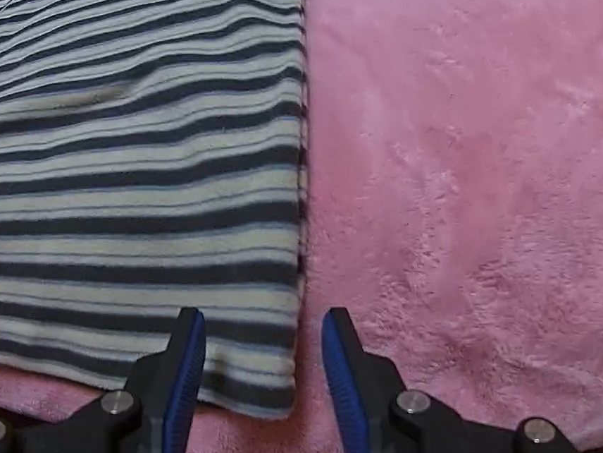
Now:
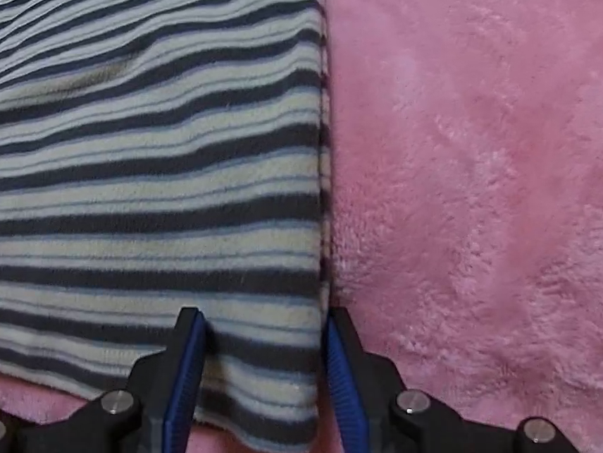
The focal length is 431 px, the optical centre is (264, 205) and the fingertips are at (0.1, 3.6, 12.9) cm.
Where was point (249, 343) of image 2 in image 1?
[239, 324]
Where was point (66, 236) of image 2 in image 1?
[74, 236]
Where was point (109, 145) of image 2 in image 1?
[115, 157]
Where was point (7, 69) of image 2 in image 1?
[11, 82]
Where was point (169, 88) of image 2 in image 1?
[170, 111]
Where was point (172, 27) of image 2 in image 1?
[172, 57]
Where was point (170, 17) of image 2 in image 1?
[170, 48]
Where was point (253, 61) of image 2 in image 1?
[245, 92]
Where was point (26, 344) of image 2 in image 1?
[28, 335]
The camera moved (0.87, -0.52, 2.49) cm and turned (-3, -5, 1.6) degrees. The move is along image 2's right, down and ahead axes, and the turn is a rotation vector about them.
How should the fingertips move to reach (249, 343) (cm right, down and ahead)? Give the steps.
In image 1: (239, 324)
Lens distortion: small
Corrected for the turn = (239, 324) rotated by (3, 5, -1.6) degrees = (280, 300)
Shift in y = 300 - 343 = -43 px
Pixels from centre = 300 - 205 = 95 px
Depth = (focal length * move down - pixels from centre * move ahead) / shift = (431 * (-0.52) - 95 * 2.49) / (-43) = (-224.12 - 236.55) / (-43) = -460.67 / (-43) = 10.7 cm
Right of the camera ~ -0.4 cm
Down from the camera ~ 3.6 cm
From the fingertips = (right, down, depth) - fingertips = (-0.4, 3.6, 10.7) - (0.1, 3.6, 12.9) = (-0.5, 0.0, -2.2) cm
Is that point where the fingertips would close? yes
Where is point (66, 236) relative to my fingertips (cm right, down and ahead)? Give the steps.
In image 1: (74, 236)
Lens distortion: large, but it mostly cancels out here
Corrected for the turn = (74, 236) rotated by (3, 5, -1.6) degrees = (118, 217)
Shift in x = 118 - 66 = 52 px
Pixels from centre = 118 - 264 = -146 px
Depth = (focal length * move right - pixels from centre * move ahead) / shift = (431 * 0.87 - (-146) * 2.49) / 52 = (374.97 - (-363.54)) / 52 = 738.51 / 52 = 14.2 cm
Right of the camera ~ -7.1 cm
Down from the camera ~ 1.1 cm
From the fingertips = (right, down, depth) - fingertips = (-7.1, 1.1, 14.2) - (0.1, 3.6, 12.9) = (-7.2, -2.5, 1.3) cm
Is that point where the fingertips would close? no
